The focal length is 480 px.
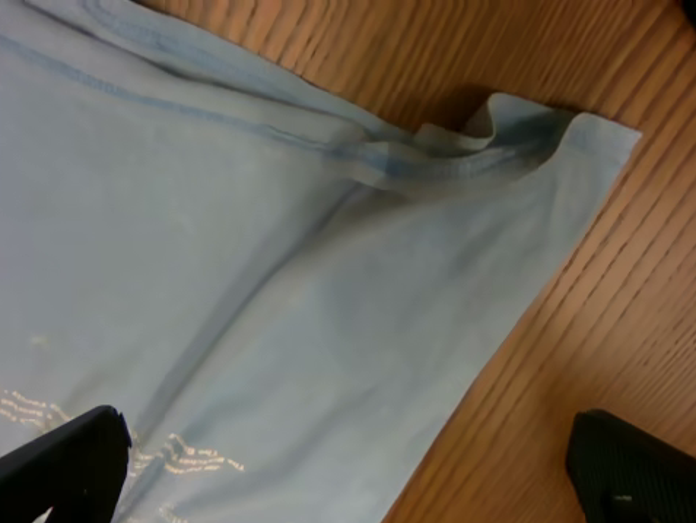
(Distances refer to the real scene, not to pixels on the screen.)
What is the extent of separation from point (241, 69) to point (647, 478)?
20.4cm

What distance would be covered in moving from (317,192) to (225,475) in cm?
19.4

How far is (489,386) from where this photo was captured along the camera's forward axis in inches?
10.49

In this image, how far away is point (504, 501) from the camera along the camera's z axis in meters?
0.299

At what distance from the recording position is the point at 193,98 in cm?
21.5

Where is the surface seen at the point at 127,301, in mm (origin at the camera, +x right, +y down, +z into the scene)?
(-120, 22, 257)

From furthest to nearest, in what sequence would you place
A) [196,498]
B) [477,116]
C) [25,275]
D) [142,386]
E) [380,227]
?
[196,498] > [142,386] > [25,275] > [380,227] > [477,116]

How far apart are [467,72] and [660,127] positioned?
0.297 feet

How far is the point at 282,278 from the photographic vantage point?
0.247m

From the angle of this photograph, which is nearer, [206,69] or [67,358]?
[206,69]

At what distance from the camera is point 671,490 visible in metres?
0.067

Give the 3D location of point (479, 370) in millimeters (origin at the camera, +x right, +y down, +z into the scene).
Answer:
(72, 60, 261)

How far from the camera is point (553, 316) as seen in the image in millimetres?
248

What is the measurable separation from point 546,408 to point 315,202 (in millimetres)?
176

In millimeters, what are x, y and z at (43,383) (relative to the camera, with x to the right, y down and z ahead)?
(-182, 73, 281)

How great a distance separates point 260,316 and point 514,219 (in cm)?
14.0

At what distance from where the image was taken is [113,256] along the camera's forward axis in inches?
9.74

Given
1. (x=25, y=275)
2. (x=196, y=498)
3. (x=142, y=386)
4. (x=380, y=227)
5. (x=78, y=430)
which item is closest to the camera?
(x=78, y=430)

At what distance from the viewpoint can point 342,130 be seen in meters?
0.217

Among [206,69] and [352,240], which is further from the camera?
[352,240]

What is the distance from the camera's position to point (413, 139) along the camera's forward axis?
0.207m

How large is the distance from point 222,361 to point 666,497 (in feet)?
0.765

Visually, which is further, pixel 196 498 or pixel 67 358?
pixel 196 498
